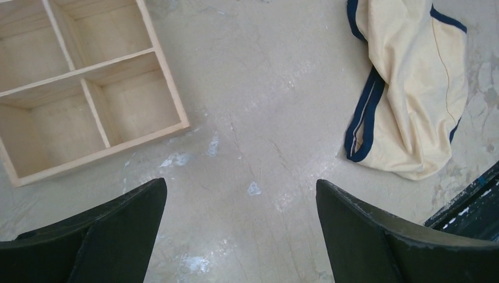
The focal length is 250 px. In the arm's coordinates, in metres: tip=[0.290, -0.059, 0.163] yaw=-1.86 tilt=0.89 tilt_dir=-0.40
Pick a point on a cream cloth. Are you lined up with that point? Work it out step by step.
Cream cloth: pixel (409, 109)
Spot straight below the gripper: (228, 168)
Offset right in the image ≈ 0.242 m
Offset up in the image ≈ 0.079 m
Image right, in the arm's axes = (cos(yaw), sin(yaw)) = (cos(-1.86), sin(-1.86)) = (-0.285, -0.958)
Image up, in the arm's axes = (-sin(yaw), cos(yaw)) = (0.958, -0.285)
Move = offset right × image right + offset up × image up = 0.242 × (-0.285, -0.958) + 0.079 × (0.958, -0.285) = (0.007, -0.254) m
Goal = tip + move = (0.290, -0.059) + (0.007, -0.254) = (0.297, -0.313) m
Length of the move = √(0.007² + (-0.254)²) = 0.254 m
Lined up (within 0.02 m)? 0.254 ≥ 0.02, so no
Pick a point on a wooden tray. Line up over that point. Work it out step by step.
Wooden tray: pixel (90, 103)
Spot straight below the gripper: (228, 168)
Offset right in the image ≈ -0.134 m
Offset up in the image ≈ 0.064 m
Image right, in the arm's axes = (cos(yaw), sin(yaw)) = (cos(-1.86), sin(-1.86)) = (-0.285, -0.958)
Image up, in the arm's axes = (-sin(yaw), cos(yaw)) = (0.958, -0.285)
Move = offset right × image right + offset up × image up = -0.134 × (-0.285, -0.958) + 0.064 × (0.958, -0.285) = (0.100, 0.110) m
Goal = tip + move = (0.290, -0.059) + (0.100, 0.110) = (0.390, 0.051) m
Length of the move = √(0.100² + 0.110²) = 0.149 m
Lined up already (within 0.02 m)? 0.149 ≥ 0.02, so no
